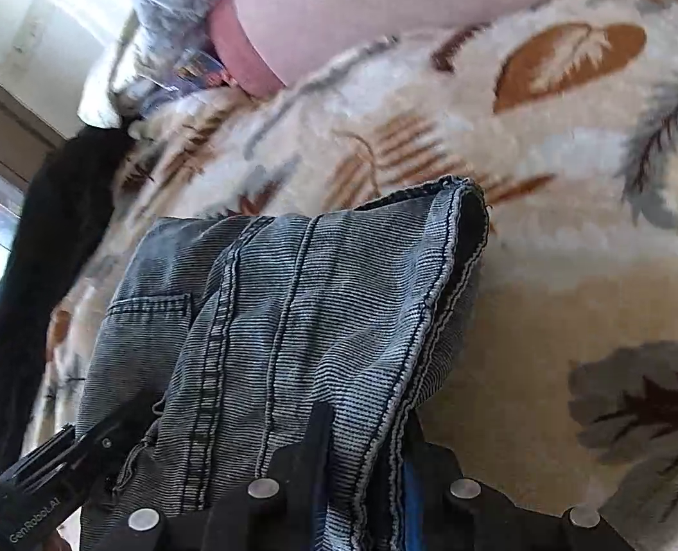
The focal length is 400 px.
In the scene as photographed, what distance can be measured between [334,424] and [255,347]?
0.059m

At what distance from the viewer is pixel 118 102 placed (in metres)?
0.607

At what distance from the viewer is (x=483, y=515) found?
63 mm

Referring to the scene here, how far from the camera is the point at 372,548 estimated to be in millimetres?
94

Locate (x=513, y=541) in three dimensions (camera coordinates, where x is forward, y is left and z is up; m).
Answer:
(0.054, -0.032, -0.048)

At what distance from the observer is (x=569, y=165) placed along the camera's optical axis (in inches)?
7.48

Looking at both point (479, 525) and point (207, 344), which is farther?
point (207, 344)

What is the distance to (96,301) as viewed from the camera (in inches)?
15.78

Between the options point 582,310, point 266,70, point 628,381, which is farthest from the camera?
point 266,70

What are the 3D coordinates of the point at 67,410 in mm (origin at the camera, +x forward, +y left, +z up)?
(353, 314, -146)

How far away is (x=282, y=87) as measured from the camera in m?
0.517

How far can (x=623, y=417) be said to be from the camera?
12.0 centimetres

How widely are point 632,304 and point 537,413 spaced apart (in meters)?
0.066

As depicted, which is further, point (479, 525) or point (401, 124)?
point (401, 124)

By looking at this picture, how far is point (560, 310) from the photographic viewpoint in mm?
157

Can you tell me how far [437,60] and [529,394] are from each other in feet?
0.991

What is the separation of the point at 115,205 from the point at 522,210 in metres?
0.646

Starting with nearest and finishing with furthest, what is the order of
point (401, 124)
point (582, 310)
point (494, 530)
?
point (494, 530) → point (582, 310) → point (401, 124)

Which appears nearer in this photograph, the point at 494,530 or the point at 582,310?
the point at 494,530

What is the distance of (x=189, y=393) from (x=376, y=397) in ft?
0.300

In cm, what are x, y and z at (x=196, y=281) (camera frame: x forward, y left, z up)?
(19.8, 7.4, -0.2)

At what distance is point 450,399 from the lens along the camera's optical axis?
0.167 meters

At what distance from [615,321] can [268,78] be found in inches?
20.97
